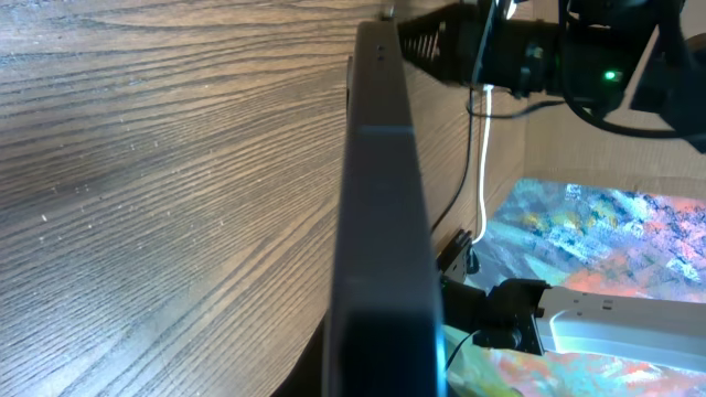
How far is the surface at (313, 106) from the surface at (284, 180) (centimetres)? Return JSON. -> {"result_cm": 7}
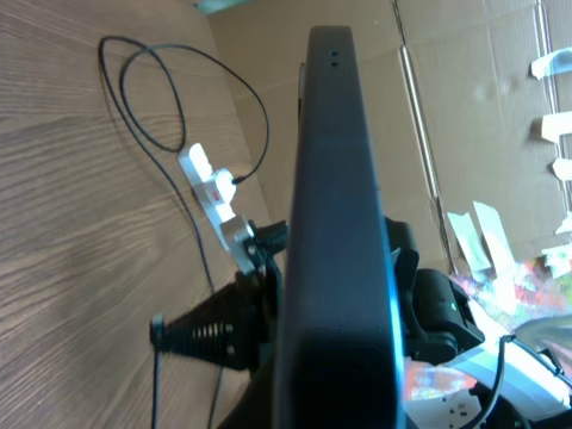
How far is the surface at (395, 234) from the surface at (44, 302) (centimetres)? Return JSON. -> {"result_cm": 31}
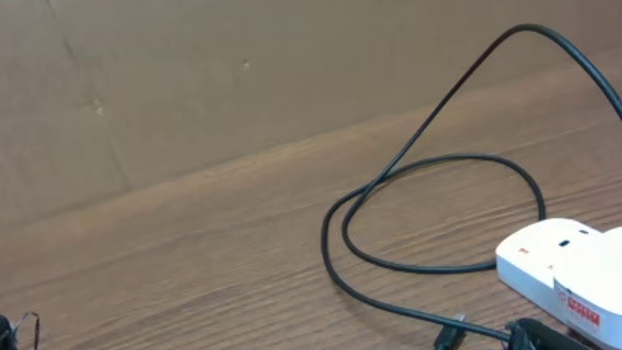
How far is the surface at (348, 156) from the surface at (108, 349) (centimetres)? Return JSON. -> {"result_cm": 32}
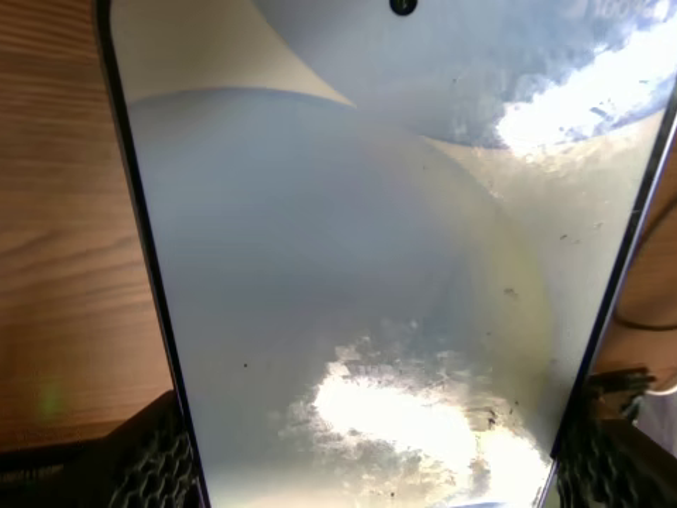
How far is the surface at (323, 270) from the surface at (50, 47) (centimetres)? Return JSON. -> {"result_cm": 19}
